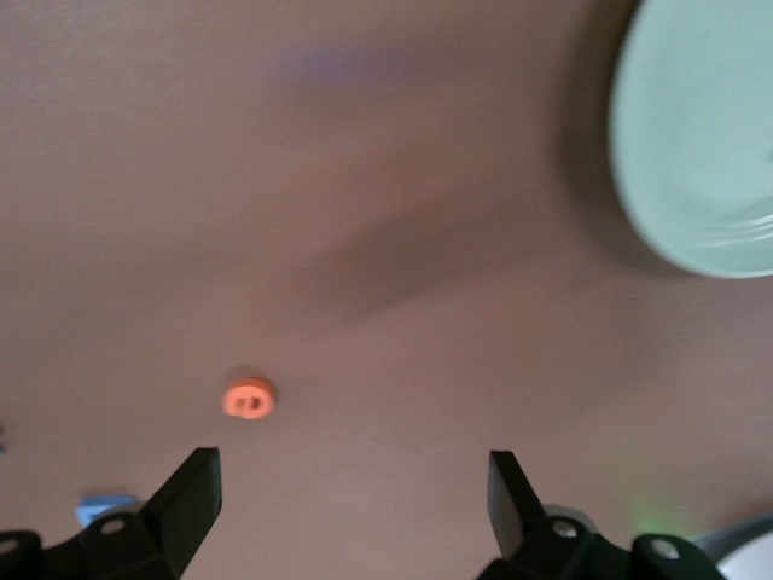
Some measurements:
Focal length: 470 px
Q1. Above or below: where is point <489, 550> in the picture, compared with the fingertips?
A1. In the picture, point <489, 550> is below the fingertips.

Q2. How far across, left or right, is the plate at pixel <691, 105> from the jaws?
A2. The arm's lateral step to align the jaws with the plate at pixel <691, 105> is 0.154m right.

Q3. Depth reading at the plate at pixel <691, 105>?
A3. The distance from the camera to the plate at pixel <691, 105> is 0.219m.

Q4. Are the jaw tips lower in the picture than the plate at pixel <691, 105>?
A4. Yes.

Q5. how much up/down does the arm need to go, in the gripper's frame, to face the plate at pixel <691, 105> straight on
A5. On the wrist cam picture, the plate at pixel <691, 105> is away from where the fingers aim, vertically, by 0.140m up.

